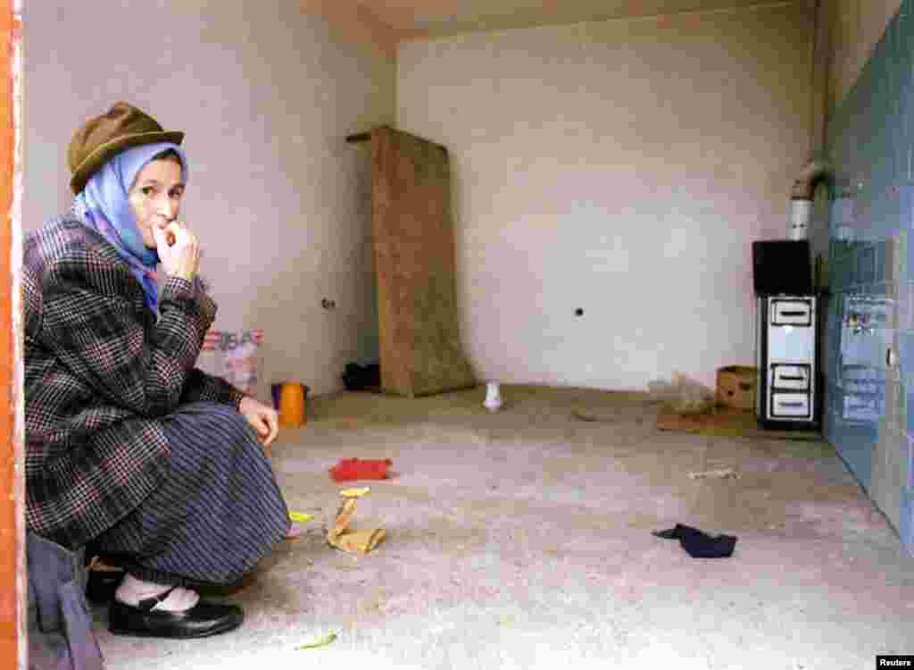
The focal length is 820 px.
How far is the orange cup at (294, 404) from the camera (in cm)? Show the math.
Opposite edges: (293, 380), (291, 428)
True span ≈ 25.2 cm
Span in the image = sqrt((293 - 291)^2 + (428 - 380)^2) = 48 px
Distance from the camera = focal length * true span / span in the image = 820 * 25.2 / 48 = 430.5 cm
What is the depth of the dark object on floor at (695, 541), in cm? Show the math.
Opposite edges: (653, 533), (734, 551)
True span ≈ 23.0 cm
Span in the image = sqrt((734 - 653)^2 + (551 - 533)^2) = 83 px
Distance from the camera = focal length * true span / span in the image = 820 * 23.0 / 83 = 227.2 cm
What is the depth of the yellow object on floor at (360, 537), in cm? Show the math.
Opposite edges: (327, 533), (386, 533)
True span ≈ 16.6 cm
Span in the image = 386 - 327 = 59 px
Distance from the camera = focal length * true span / span in the image = 820 * 16.6 / 59 = 230.7 cm
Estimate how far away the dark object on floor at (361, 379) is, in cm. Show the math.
Opposite edges: (341, 377), (380, 377)
True span ≈ 26.5 cm
Span in the image = 380 - 341 = 39 px
Distance from the camera = focal length * true span / span in the image = 820 * 26.5 / 39 = 557.2 cm
